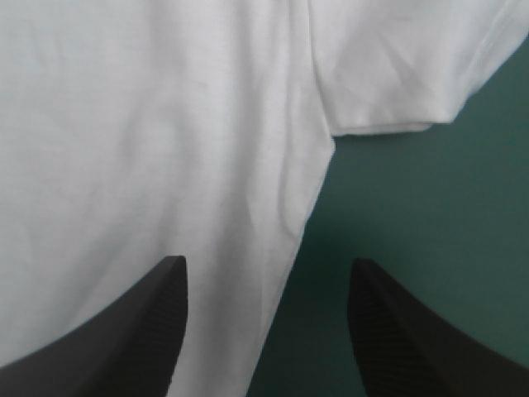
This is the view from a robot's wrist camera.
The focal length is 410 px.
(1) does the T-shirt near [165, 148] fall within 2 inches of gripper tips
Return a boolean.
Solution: false
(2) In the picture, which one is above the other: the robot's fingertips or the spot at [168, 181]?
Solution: the spot at [168, 181]
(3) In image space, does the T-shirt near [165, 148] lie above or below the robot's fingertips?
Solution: above
